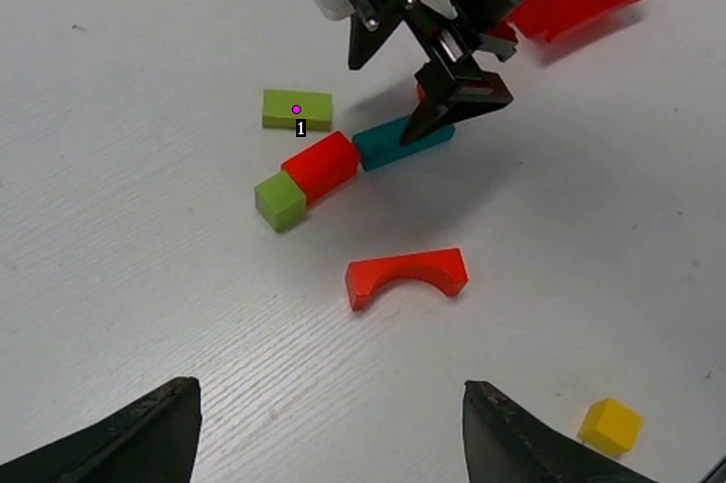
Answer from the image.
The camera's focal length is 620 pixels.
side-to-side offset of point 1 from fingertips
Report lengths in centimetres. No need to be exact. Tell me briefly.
The lateral shift required before the jaws line up with point 1 is 4 cm left.
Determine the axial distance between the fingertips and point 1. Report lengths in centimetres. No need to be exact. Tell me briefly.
Depth-wise, along the approach, point 1 lies in front of the fingers by 32 cm.
